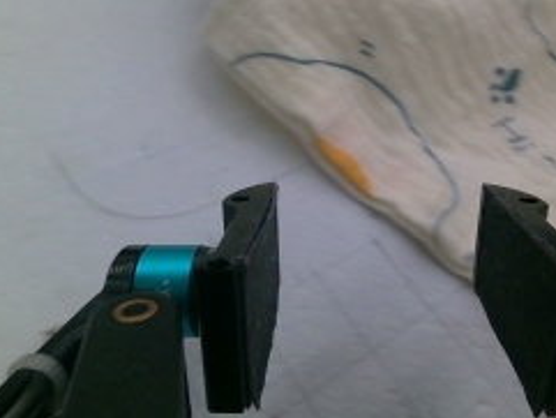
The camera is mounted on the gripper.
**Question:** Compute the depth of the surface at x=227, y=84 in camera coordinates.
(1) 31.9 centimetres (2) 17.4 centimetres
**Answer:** (2)

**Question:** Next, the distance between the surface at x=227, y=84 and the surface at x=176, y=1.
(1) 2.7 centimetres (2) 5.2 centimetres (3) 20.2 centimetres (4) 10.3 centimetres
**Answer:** (2)

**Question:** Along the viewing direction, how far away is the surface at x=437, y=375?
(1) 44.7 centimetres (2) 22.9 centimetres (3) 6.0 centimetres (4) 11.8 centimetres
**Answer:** (4)

